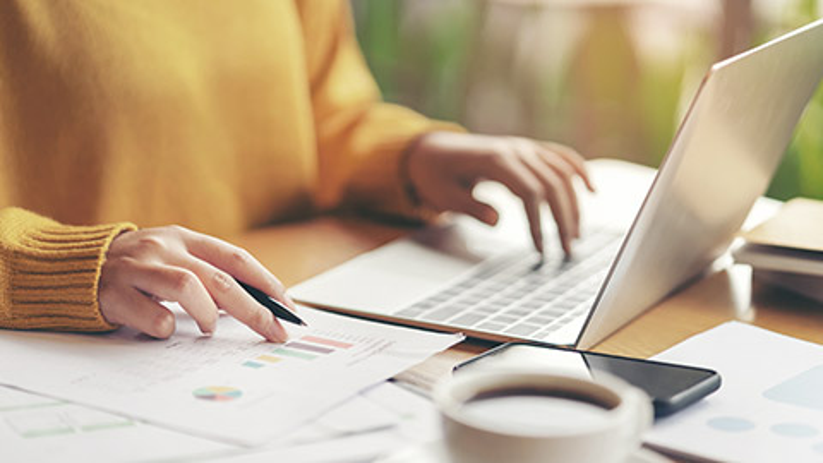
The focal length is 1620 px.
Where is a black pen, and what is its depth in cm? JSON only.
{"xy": [271, 304], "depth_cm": 98.1}
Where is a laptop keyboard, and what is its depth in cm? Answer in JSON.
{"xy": [523, 290], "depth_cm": 111.4}
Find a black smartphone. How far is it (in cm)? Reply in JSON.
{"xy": [588, 364], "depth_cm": 92.2}
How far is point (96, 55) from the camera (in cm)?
120.8
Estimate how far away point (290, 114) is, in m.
1.420
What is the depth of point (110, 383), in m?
0.901
